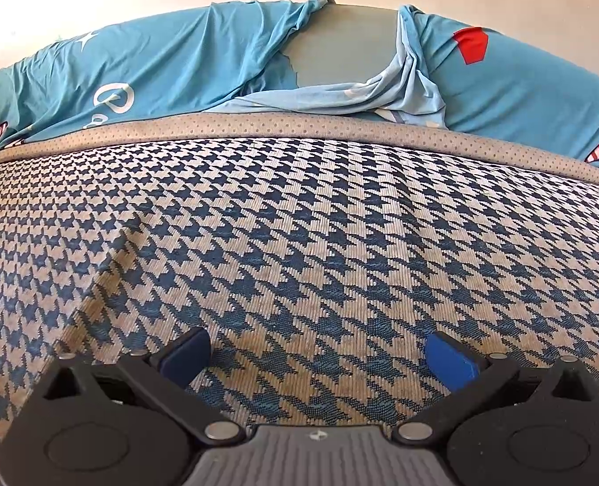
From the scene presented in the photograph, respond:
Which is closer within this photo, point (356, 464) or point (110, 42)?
point (356, 464)

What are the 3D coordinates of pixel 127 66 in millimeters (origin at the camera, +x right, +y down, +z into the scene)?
(-242, -246, 364)

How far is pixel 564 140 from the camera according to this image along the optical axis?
0.343 meters

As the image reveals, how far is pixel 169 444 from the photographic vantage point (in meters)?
0.049

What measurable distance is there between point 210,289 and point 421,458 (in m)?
0.154

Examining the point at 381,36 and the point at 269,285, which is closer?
the point at 269,285

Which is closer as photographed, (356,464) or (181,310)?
(356,464)

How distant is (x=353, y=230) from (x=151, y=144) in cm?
28.0

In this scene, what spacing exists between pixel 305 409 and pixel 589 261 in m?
0.252

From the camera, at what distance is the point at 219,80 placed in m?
0.366

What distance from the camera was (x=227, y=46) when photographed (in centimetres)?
35.0

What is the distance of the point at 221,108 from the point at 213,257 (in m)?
0.240

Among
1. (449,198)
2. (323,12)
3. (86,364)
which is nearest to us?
(86,364)

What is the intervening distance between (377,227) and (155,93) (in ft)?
1.143

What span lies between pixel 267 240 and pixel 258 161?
0.117m

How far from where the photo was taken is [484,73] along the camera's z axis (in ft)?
1.092

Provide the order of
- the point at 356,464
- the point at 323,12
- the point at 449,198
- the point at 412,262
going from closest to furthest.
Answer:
the point at 356,464 → the point at 412,262 → the point at 449,198 → the point at 323,12

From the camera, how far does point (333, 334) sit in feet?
0.517

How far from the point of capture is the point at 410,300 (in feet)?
0.562

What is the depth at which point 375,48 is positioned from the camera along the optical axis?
34.0 centimetres

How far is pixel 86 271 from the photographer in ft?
0.627

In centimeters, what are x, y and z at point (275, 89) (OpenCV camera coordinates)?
(-3.0, -18.2, 36.0)

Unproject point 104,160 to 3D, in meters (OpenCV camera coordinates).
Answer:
(-0.226, -0.097, 0.326)
